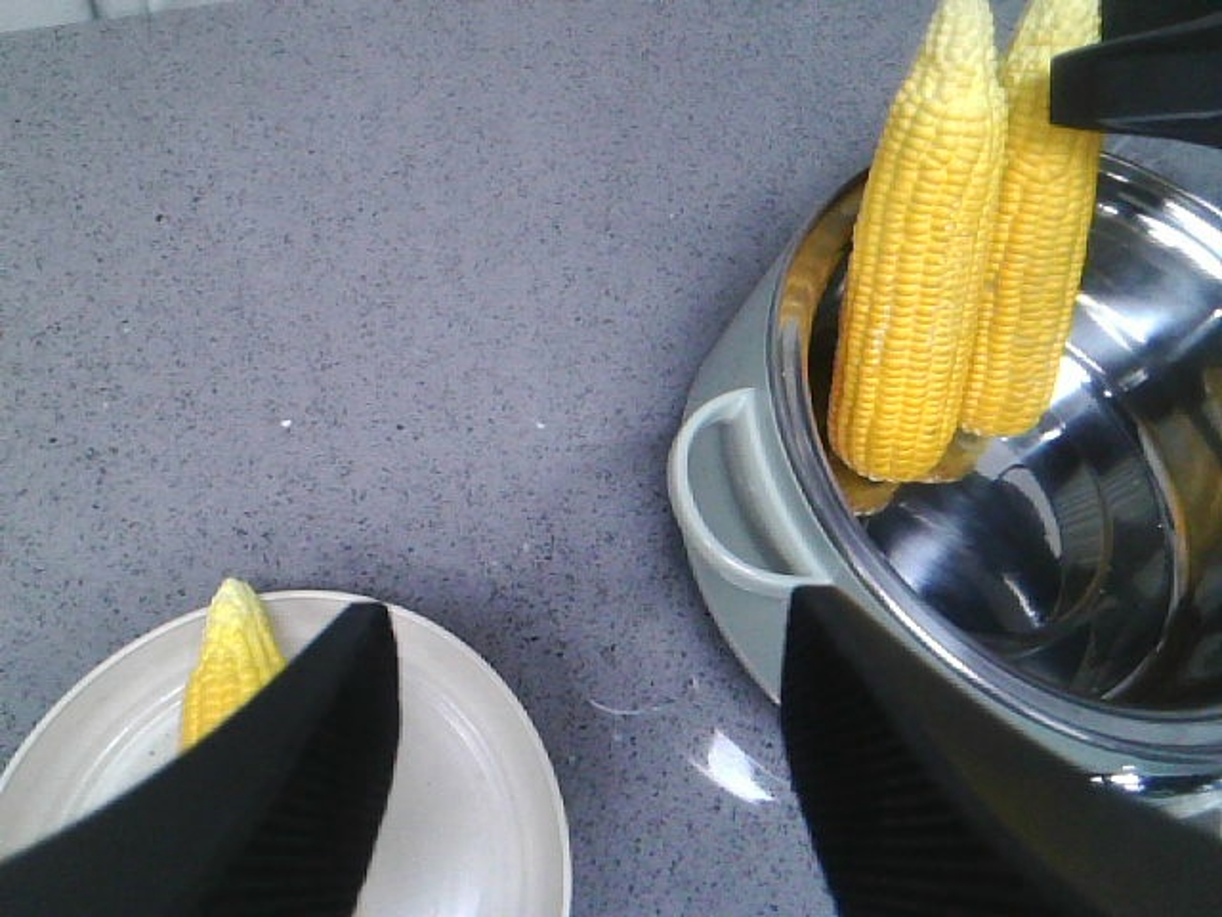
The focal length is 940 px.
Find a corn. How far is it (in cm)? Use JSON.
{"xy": [936, 172], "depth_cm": 30.4}
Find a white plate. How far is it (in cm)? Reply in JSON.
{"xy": [472, 841], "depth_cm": 34.9}
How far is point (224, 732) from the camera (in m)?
0.084
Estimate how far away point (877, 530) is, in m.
0.412
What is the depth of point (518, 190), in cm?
49.8
